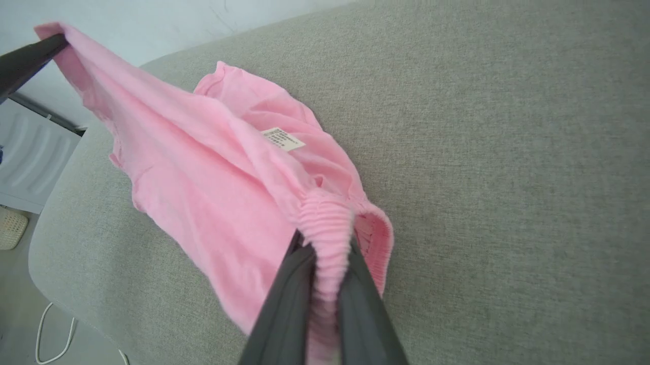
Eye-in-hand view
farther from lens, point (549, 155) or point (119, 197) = Point (119, 197).
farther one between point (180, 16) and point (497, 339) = Point (180, 16).
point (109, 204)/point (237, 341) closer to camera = Point (237, 341).
